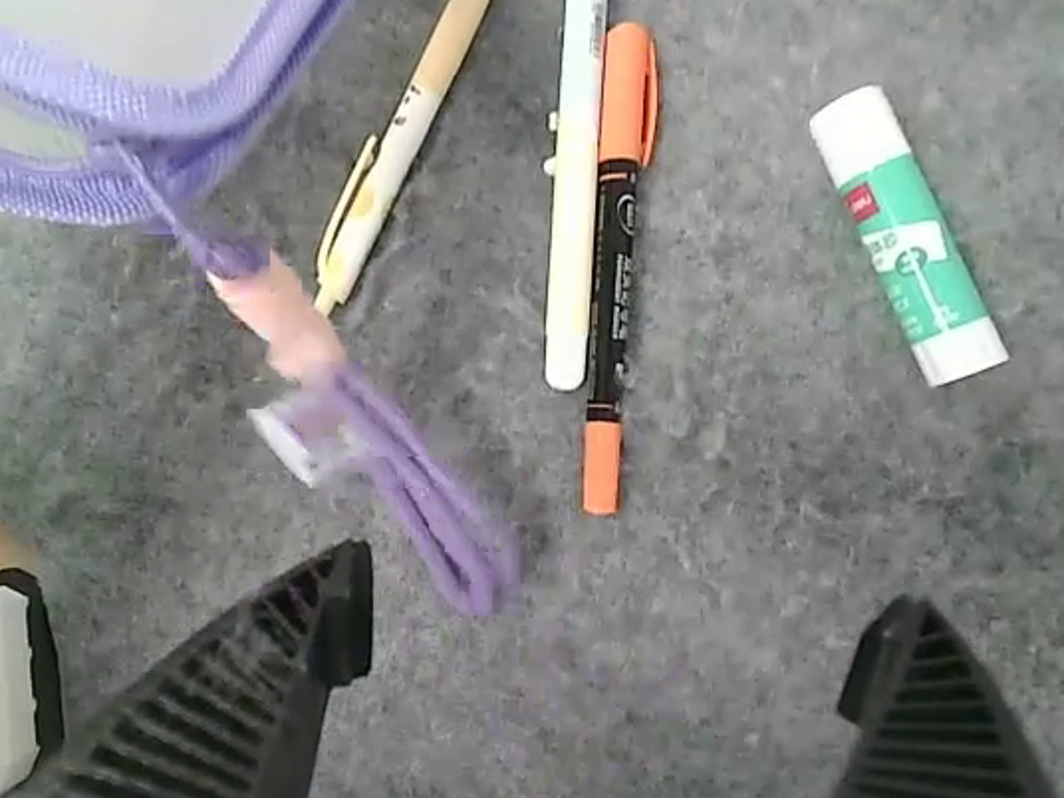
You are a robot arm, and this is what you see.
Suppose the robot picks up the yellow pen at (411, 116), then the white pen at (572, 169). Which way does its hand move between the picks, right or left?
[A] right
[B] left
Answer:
[A]
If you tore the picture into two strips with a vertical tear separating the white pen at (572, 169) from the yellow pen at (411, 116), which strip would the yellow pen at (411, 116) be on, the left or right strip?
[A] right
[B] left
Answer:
[B]
